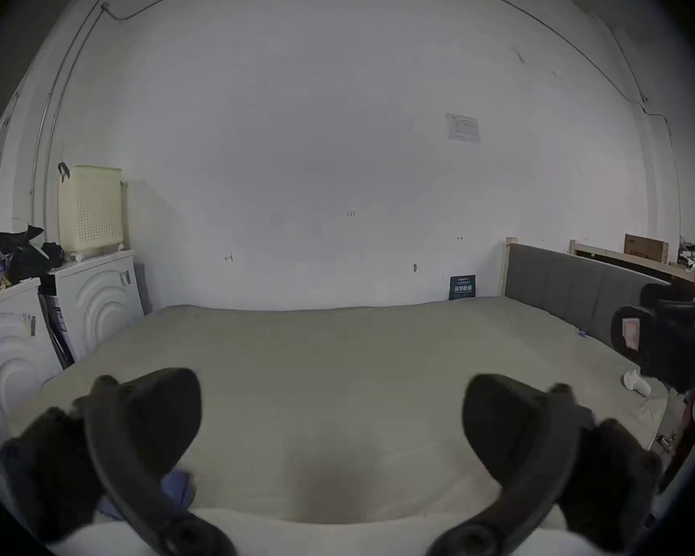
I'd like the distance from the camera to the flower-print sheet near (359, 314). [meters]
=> I don't see any flower-print sheet in this image.
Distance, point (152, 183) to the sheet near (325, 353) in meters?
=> 1.337 metres
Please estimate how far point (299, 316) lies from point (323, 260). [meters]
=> 0.301 metres
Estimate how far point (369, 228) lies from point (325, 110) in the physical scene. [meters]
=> 0.657 metres
